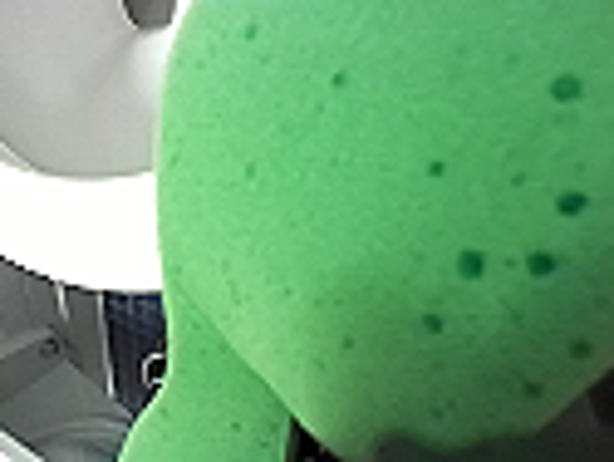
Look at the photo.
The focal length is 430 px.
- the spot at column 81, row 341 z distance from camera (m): 1.068
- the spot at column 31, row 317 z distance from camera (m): 0.909
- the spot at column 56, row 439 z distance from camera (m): 0.827
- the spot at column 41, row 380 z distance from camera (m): 0.934
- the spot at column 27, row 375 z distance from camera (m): 0.898
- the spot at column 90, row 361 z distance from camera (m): 1.120
